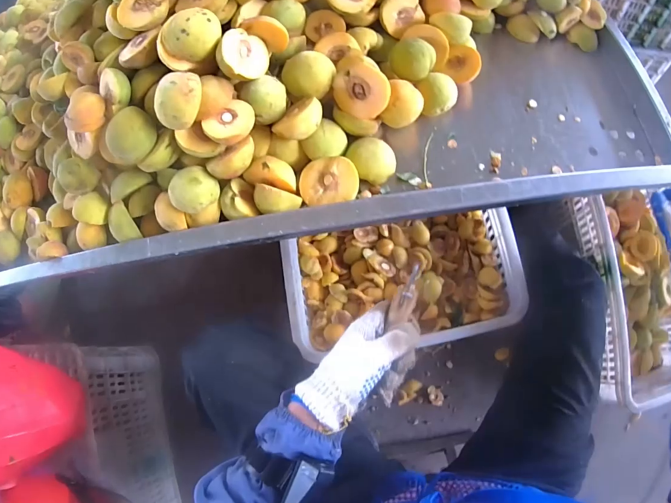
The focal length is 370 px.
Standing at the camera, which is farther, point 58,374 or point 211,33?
point 58,374

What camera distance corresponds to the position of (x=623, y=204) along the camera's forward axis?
686mm

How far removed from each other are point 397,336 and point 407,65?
1.062 ft

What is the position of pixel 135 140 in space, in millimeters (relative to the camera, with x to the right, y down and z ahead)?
(-221, -124, 357)

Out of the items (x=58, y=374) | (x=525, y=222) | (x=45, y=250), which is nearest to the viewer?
(x=45, y=250)

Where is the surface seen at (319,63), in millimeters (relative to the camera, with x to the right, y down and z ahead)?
(-18, -218, 391)

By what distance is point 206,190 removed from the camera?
38.1cm

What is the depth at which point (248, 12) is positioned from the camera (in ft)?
1.266

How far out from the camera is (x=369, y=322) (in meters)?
0.359

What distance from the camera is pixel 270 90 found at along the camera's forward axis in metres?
0.379

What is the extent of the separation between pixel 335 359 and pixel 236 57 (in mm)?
323

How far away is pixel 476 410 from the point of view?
2.330 ft

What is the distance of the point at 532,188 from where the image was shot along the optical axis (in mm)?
371

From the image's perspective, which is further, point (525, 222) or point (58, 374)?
point (525, 222)

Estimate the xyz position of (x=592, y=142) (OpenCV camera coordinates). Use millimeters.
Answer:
(370, -157, 424)

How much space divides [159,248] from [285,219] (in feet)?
0.512

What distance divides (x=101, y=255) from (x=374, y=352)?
0.356m

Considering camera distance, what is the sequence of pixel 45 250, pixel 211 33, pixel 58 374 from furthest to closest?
pixel 58 374
pixel 45 250
pixel 211 33

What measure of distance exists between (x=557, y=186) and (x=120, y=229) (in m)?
0.527

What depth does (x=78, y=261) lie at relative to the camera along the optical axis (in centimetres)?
41.4

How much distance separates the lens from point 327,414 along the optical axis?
314mm

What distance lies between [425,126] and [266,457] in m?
0.440
